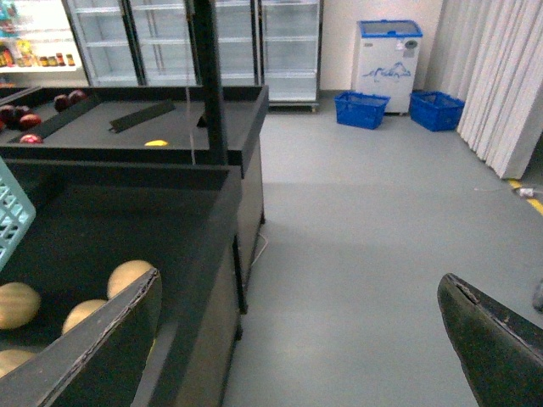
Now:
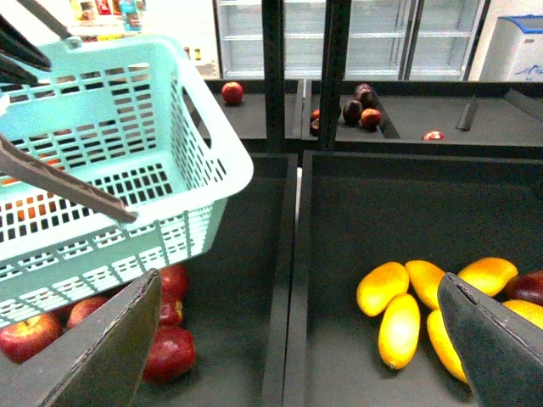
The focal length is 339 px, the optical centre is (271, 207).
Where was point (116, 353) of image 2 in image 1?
on the gripper
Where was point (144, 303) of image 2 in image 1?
on the gripper
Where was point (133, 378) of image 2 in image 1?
on the gripper
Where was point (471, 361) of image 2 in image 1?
on the gripper
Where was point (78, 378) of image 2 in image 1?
on the gripper
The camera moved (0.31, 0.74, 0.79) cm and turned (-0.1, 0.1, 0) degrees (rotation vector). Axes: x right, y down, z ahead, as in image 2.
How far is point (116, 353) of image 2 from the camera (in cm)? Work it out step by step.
Match in image 1: it moves with the camera, so can't triangulate
Depth by eye: about 7.5 cm
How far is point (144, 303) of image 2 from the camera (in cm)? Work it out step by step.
Match in image 1: it moves with the camera, so can't triangulate
Depth by eye: about 8.7 cm
